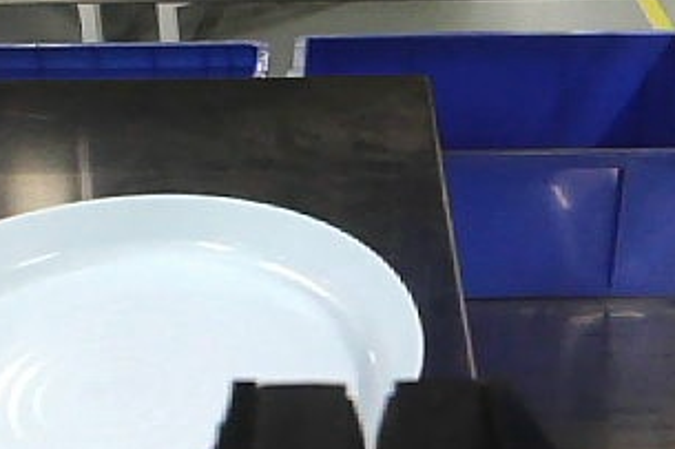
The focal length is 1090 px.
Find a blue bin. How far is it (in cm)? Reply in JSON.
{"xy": [549, 173], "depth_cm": 111.0}
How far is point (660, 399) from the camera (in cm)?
104.2
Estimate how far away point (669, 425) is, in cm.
100.6
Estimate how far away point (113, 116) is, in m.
0.542
